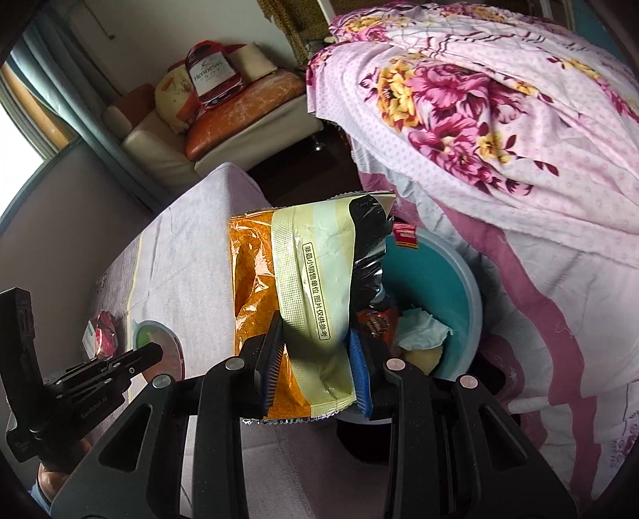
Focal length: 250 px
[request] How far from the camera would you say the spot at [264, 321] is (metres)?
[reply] 0.127 m
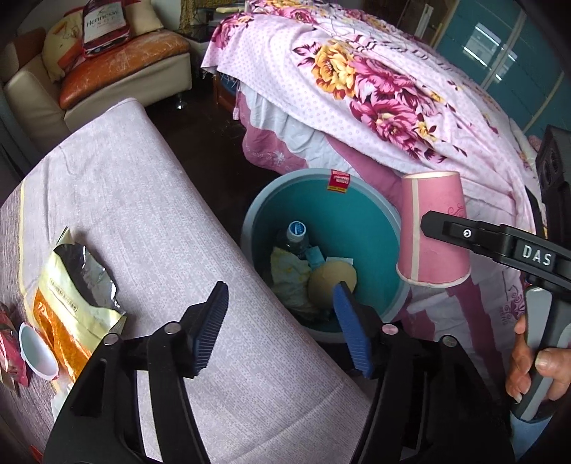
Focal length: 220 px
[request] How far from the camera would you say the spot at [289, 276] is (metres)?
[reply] 0.318 m
